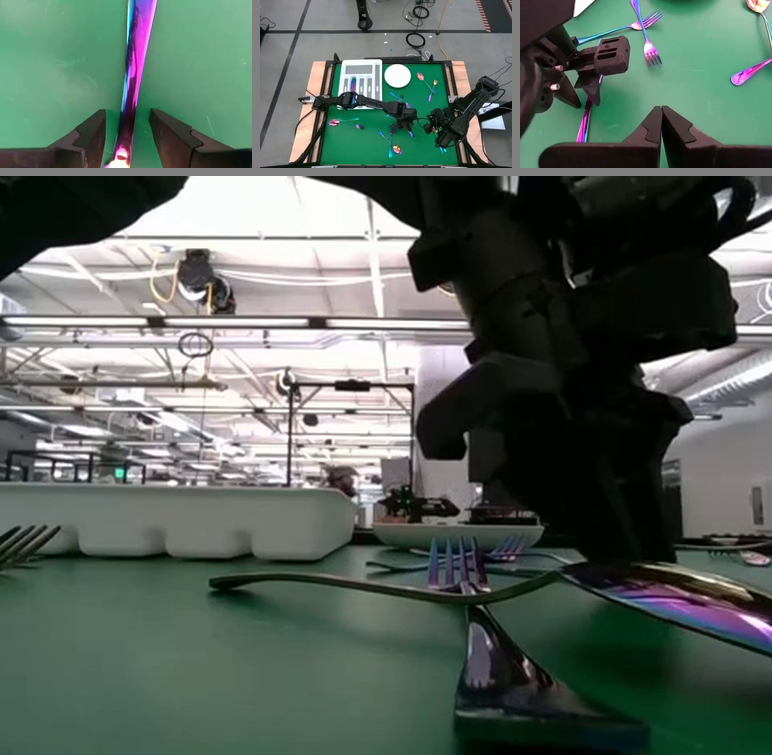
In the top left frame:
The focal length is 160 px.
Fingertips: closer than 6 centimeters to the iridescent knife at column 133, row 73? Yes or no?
yes
